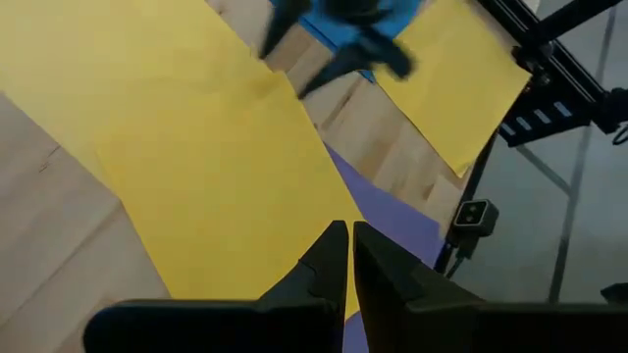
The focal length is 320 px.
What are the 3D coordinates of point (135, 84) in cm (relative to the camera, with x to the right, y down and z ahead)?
(-19.5, -10.2, 34.0)

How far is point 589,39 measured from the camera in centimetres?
227.5

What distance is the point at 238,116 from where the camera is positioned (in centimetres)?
37.8

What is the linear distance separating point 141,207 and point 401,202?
0.319 metres

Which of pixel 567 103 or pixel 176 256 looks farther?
pixel 567 103

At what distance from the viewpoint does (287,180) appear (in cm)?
38.4

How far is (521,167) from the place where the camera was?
5.868ft

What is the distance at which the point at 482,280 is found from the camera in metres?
1.496

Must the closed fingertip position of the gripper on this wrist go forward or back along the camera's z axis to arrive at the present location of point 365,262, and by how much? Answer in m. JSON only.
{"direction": "back", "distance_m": 0.028}

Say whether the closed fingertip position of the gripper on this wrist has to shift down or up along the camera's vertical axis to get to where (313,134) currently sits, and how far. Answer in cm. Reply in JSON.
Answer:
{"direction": "up", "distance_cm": 7.6}

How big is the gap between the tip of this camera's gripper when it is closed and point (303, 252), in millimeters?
273

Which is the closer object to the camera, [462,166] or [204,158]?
[204,158]

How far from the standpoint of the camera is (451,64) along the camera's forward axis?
0.544 metres

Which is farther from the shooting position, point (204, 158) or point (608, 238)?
point (608, 238)

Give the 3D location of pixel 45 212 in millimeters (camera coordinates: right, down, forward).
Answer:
(-248, 30, 288)

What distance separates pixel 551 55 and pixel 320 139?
566mm

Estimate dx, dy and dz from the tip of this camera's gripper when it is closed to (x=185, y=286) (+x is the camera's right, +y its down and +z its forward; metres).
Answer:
(-0.142, 0.090, 0.210)

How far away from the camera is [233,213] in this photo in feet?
1.156

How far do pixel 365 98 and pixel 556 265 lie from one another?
1.873 meters

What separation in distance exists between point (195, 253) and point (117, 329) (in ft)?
1.039

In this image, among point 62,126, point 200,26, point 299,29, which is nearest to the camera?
point 62,126

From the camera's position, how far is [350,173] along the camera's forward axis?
421 mm

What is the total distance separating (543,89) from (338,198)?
58.1cm

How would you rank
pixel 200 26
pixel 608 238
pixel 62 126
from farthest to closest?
pixel 608 238
pixel 200 26
pixel 62 126

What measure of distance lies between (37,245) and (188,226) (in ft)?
0.415

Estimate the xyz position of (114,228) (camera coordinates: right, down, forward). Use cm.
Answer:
(-19.6, 4.8, 30.6)

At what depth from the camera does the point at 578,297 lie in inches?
68.13
